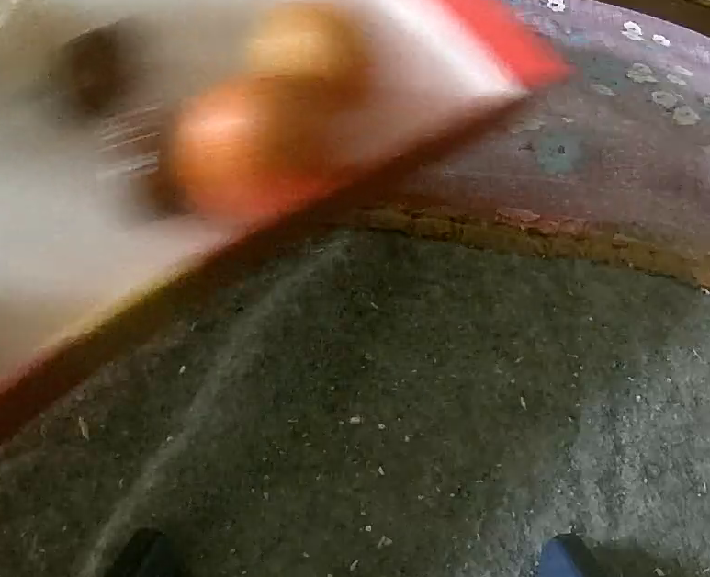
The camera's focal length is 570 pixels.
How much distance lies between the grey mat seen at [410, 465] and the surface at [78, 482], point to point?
Around 3.2 inches
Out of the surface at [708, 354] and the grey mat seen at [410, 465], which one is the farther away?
The surface at [708, 354]
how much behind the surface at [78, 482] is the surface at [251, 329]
Around 1.3 inches
